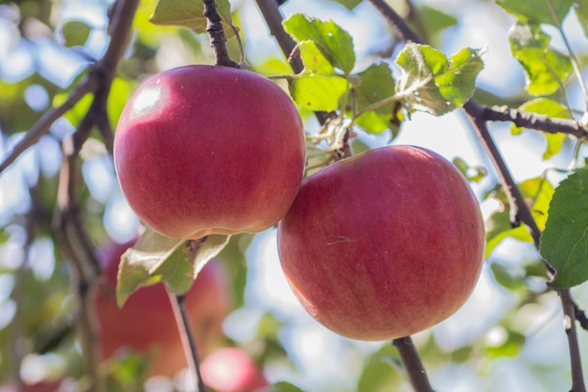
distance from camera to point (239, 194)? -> 16.4 inches
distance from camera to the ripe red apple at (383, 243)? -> 17.0 inches
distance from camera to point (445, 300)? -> 17.4 inches
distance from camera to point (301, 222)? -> 17.6 inches
